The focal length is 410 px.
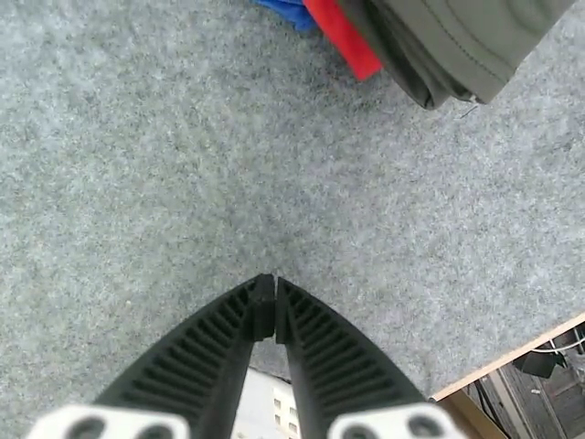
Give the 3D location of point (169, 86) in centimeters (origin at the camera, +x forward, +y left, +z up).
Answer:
(21.6, 6.9, 7.0)

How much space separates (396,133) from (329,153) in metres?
0.04

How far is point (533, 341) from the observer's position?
24.7 cm

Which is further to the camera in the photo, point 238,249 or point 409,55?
point 238,249

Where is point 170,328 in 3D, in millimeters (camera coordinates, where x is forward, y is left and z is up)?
(227, 72, -60)

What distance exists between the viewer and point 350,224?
9.10 inches

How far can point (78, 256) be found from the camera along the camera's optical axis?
22.3cm

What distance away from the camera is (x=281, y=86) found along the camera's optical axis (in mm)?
220

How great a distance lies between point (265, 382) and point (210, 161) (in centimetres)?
12.5

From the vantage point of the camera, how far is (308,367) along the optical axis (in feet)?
0.31

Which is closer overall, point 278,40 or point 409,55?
point 409,55

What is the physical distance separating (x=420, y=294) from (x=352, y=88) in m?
0.12

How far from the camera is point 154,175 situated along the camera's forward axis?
0.22 m

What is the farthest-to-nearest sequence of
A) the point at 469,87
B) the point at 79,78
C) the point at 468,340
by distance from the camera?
the point at 468,340, the point at 79,78, the point at 469,87

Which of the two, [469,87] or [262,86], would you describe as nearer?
[469,87]

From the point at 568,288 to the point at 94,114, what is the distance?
284mm

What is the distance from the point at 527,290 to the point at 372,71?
156 millimetres

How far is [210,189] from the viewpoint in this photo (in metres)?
0.22

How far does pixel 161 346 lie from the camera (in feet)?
0.32

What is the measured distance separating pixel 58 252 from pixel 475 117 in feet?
0.78

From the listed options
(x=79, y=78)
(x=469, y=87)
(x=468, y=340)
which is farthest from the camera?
(x=468, y=340)

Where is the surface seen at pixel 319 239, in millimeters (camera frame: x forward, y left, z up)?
(231, -10, -11)

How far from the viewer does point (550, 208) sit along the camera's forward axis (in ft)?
0.79
